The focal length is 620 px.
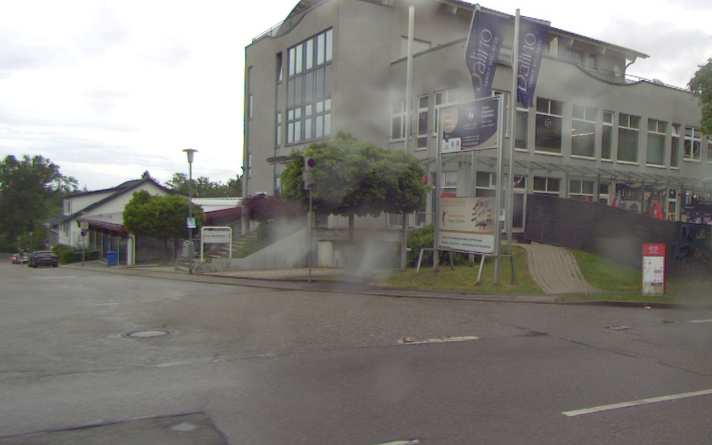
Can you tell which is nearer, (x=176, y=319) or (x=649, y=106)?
(x=176, y=319)

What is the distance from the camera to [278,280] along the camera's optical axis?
16965 mm

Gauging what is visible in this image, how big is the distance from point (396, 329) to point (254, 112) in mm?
32082

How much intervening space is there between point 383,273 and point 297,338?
9796mm

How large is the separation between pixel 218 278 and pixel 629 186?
76.1ft

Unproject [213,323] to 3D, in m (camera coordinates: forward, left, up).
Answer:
(9.23, 2.05, -1.42)

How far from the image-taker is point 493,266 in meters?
16.2

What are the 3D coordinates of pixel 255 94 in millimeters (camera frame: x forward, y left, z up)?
(39137, 6157, 7596)

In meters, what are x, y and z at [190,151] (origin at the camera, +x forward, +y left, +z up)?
(26.40, 6.78, 2.83)

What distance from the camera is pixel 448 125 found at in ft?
59.6

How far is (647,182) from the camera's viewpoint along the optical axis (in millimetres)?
32914

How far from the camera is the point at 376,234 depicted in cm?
2912

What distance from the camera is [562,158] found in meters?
29.5

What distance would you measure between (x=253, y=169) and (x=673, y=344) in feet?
110

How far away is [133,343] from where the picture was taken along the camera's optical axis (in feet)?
25.5

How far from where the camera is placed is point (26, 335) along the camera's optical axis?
27.0ft

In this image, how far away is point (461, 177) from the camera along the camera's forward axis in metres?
26.3

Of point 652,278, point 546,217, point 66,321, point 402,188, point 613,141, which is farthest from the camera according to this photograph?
point 613,141

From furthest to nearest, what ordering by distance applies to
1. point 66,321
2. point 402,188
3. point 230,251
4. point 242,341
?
point 230,251 → point 402,188 → point 66,321 → point 242,341

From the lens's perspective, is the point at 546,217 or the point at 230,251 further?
the point at 230,251

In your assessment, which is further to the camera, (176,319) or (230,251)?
(230,251)

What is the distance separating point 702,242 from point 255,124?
27308mm

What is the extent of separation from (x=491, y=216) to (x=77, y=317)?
33.8 feet
